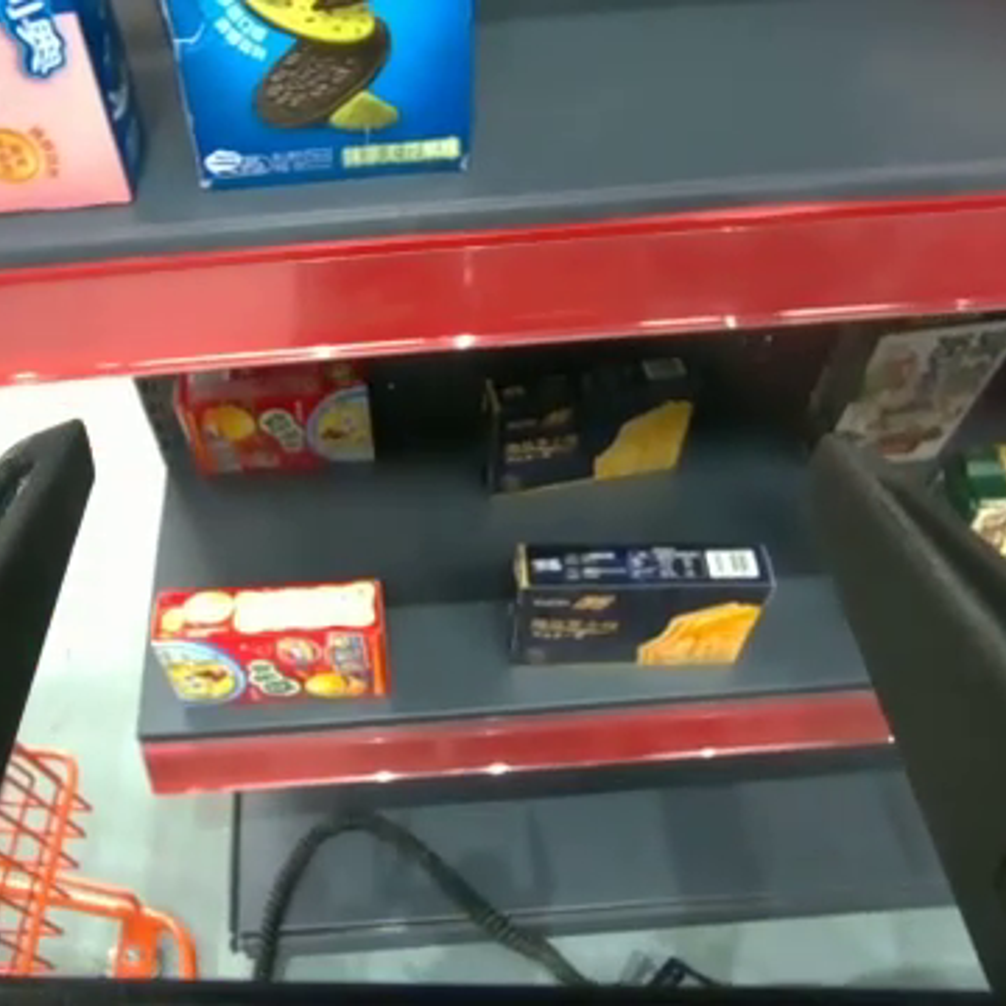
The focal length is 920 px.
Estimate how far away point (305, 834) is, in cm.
110.9
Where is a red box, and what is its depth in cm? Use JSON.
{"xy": [272, 644], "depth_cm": 66.0}
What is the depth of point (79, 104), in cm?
29.2
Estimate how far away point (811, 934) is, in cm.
102.3
